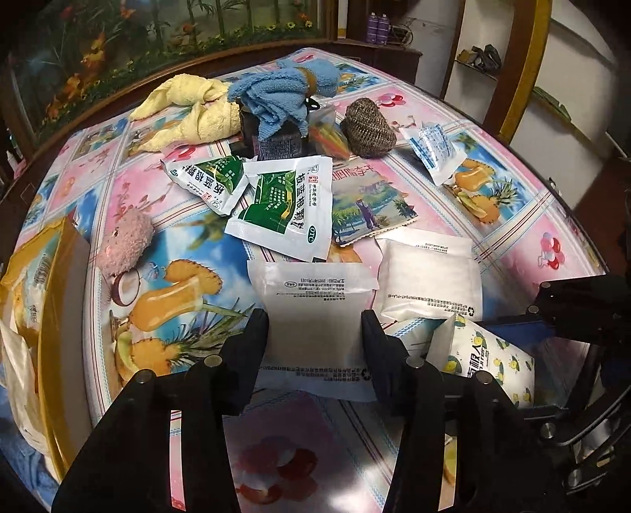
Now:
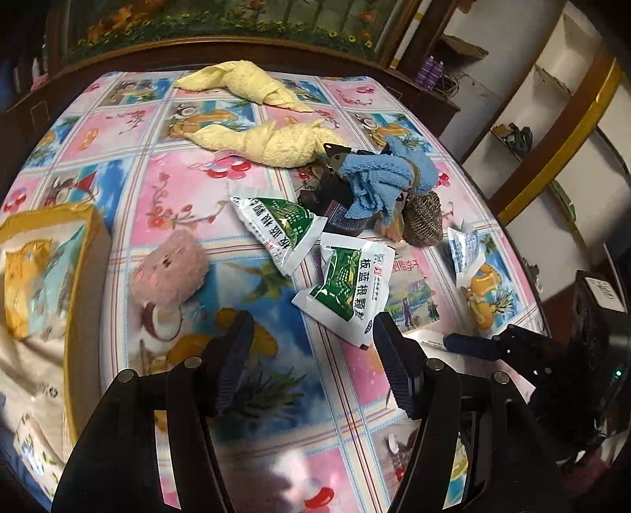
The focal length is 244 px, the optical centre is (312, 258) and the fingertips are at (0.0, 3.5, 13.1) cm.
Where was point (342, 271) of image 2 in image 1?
[274, 192]
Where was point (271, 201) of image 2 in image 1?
[206, 163]
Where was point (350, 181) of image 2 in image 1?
[247, 106]
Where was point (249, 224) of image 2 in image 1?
[188, 186]
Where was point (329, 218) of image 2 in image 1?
[259, 155]
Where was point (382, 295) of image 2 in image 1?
[324, 200]
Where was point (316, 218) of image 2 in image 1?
[248, 160]
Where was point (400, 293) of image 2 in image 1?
[351, 196]
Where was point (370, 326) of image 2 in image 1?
[313, 233]
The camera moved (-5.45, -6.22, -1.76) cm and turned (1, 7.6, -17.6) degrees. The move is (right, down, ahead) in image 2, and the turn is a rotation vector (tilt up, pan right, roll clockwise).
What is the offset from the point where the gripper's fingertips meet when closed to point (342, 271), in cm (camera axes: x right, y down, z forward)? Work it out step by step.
Match in image 1: (274, 192)
Lens distortion: small
Corrected for the turn = (274, 192) rotated by (-1, -7.6, 17.6) degrees = (263, 181)
Parallax in y = 181 - 271 = -90 px
Pixels from centre = 181 - 258 = -77 px
Depth = (focal length · move down - pixels from centre · move ahead) / parallax = (244 · (-6.22) - (-77) · (-1.76)) / (-90) = (-1517.68 - 135.52) / (-90) = -1653.2 / (-90) = 18.4 cm
Right of the camera = (x - centre x) · depth / focal length = (342 - 312) · 18.4 / 244 = 2.3 cm
Down from the camera = (y - centre y) · depth / focal length = (271 - 258) · 18.4 / 244 = 1.0 cm
Offset = (right, down, depth) - fingertips = (2.3, 1.0, 18.4) - (0.0, 3.5, 13.1) = (2.3, -2.5, 5.3) cm
Would closing now pinch that exact spot? no
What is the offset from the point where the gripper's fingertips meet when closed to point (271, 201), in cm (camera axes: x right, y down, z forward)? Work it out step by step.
Match in image 1: (206, 163)
Lens distortion: too large to triangulate
Estimated depth ≈ 19.3 cm
Right of the camera ≈ -3.4 cm
Down from the camera ≈ -4.7 cm
Offset = (right, down, depth) - fingertips = (-3.4, -4.7, 19.3) - (0.0, 3.5, 13.1) = (-3.4, -8.2, 6.2) cm
Would closing now pinch that exact spot? no
